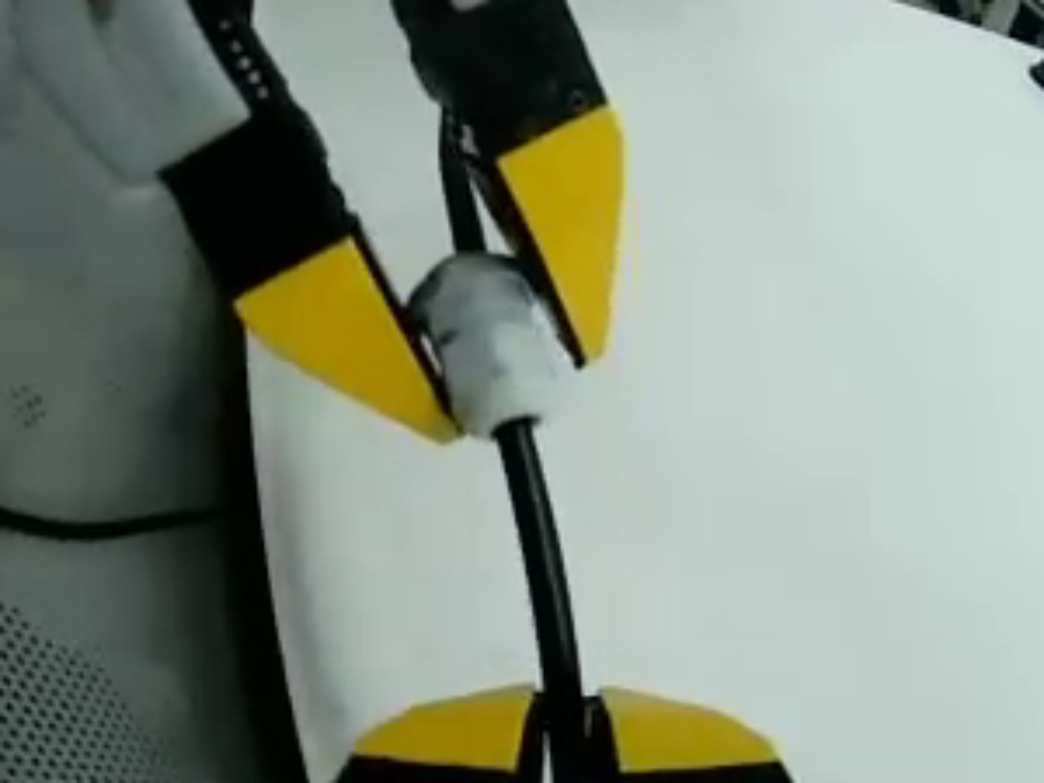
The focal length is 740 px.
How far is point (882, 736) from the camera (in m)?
0.214
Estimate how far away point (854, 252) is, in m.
0.359
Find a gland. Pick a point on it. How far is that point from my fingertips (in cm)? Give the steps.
Where the fingertips would meet: at (600, 707), depth: about 12.5 cm
Gland: at (481, 339), depth: about 11.8 cm
Forward = object depth - fingertip depth = 11.8 - 12.5 = -0.7 cm
Right of the fingertips: about -2.0 cm
Down from the fingertips: about -6.7 cm
Straight-line distance = sqrt(forward^2 + right^2 + down^2) = sqrt((-0.7)^2 + (-2.0)^2 + (-6.7)^2) = 7.0 cm
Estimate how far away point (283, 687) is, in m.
0.183
